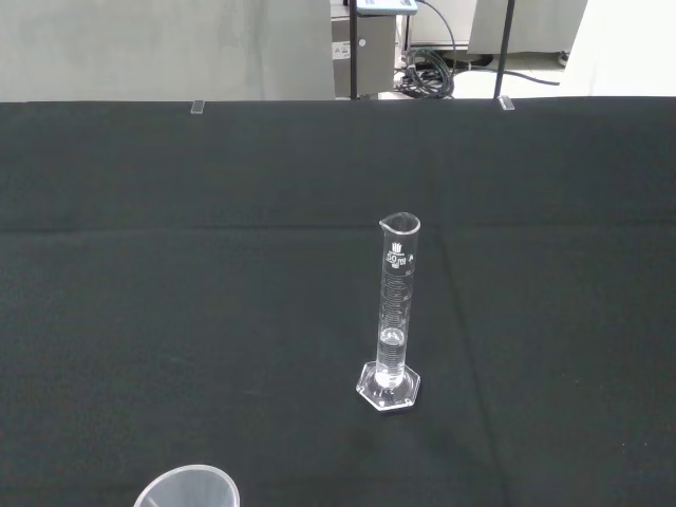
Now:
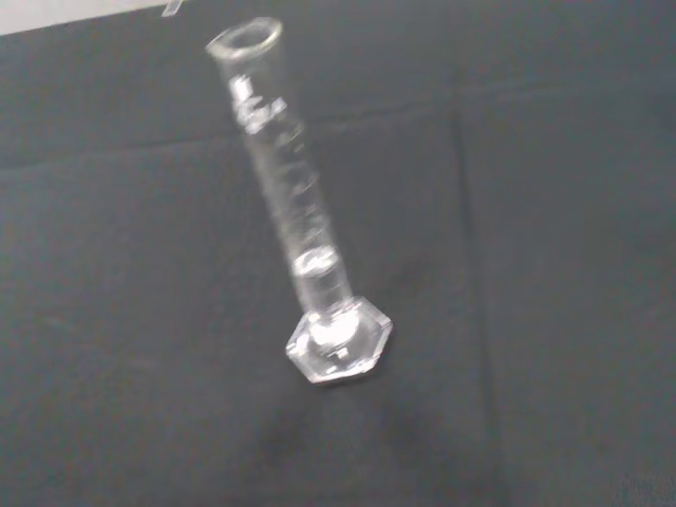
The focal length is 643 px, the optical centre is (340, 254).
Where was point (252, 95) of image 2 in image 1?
[401, 252]
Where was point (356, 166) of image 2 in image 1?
[376, 263]
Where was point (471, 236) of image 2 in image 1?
[462, 321]
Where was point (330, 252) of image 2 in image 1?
[405, 332]
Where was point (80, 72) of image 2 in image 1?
[128, 155]
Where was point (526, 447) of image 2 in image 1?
[511, 453]
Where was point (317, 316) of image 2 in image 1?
[384, 369]
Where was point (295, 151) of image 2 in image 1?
[410, 278]
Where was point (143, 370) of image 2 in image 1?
[253, 399]
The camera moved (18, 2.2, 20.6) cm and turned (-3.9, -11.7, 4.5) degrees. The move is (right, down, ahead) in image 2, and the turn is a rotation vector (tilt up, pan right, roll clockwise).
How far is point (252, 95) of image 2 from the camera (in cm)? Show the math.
Same point in image 1: (401, 252)
Lens distortion: small
With the camera's turn undone = (401, 252) rotated by (3.9, 11.7, -4.5) degrees = (536, 197)
Disparity in x = 536 - 252 = 284 px
Pixels from centre = 536 - 340 = 196 px
Depth = (focal length · move right - pixels from centre · move ahead) / disparity = (643 · 18 - 196 · 20.6) / 284 = (11574 - 4037.6) / 284 = 7536.4 / 284 = 26.5 cm
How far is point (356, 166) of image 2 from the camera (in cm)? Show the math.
Same point in image 1: (376, 263)
Lens distortion: small
With the camera's turn undone = (376, 263) rotated by (3.9, 11.7, -4.5) degrees = (510, 210)
Disparity in x = 510 - 356 = 154 px
Pixels from centre = 510 - 340 = 170 px
Depth = (focal length · move right - pixels from centre · move ahead) / disparity = (643 · 18 - 170 · 20.6) / 154 = (11574 - 3502) / 154 = 8072 / 154 = 52.4 cm
